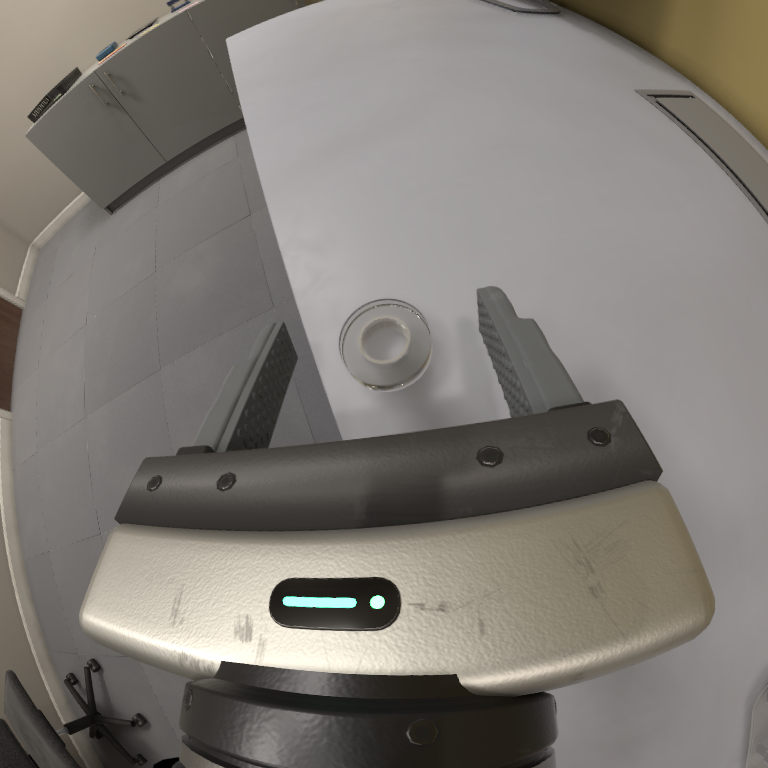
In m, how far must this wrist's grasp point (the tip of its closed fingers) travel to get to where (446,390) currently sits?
0.068

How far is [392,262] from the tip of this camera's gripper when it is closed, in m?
0.098

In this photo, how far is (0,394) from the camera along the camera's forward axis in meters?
1.285

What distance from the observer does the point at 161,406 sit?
3.667 feet

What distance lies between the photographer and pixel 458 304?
214mm

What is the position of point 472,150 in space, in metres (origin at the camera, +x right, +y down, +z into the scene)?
(0.073, -0.194, 0.253)

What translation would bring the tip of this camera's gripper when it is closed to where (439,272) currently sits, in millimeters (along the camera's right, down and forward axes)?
(36, -46, 72)

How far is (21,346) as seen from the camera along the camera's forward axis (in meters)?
1.480

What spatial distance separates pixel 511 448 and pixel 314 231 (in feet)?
0.787

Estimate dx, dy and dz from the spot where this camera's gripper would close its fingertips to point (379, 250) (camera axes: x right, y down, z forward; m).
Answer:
(-0.002, -0.065, 0.085)

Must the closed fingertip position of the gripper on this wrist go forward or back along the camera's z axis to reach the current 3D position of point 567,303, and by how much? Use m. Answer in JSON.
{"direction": "forward", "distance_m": 0.052}

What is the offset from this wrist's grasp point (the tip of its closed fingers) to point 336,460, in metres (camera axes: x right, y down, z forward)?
(-0.008, 0.039, -0.085)

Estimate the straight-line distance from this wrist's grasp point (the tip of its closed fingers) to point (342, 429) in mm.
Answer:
78

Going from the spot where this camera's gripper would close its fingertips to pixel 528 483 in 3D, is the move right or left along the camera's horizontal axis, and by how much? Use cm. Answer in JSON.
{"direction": "right", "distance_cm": 2.4}

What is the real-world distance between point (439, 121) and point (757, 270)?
1.040 feet

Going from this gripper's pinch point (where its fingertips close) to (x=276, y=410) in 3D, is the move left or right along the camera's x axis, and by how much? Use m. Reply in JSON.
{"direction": "left", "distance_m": 0.038}

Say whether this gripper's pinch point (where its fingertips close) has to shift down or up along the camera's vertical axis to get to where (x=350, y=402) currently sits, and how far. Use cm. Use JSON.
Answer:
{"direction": "down", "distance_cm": 3.6}

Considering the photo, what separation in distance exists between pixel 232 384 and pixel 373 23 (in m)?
0.651

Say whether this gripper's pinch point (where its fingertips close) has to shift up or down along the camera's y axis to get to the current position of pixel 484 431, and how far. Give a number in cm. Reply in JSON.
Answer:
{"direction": "down", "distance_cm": 3.4}

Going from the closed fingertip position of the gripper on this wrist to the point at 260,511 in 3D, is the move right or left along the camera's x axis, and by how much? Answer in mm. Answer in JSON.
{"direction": "left", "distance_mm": 21}
